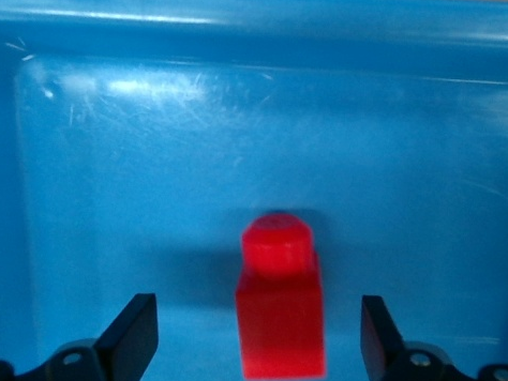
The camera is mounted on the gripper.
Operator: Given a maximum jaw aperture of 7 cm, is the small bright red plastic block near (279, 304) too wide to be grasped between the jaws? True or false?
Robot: false
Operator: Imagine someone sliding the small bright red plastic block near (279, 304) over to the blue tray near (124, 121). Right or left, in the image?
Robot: left
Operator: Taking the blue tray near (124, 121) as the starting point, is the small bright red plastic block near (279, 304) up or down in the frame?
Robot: down
